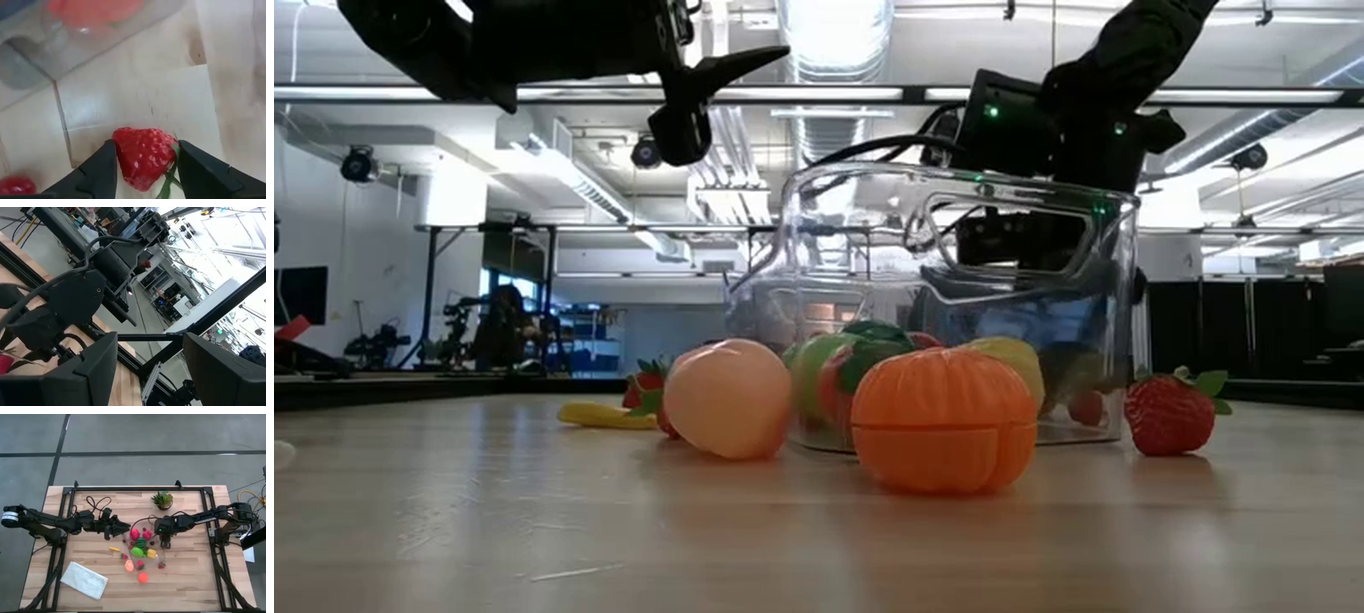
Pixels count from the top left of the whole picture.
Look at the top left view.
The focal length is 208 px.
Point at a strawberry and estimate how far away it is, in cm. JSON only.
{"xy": [143, 156], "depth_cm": 9.4}
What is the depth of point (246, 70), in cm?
12.2
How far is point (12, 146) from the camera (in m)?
0.114
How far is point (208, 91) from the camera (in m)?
0.120
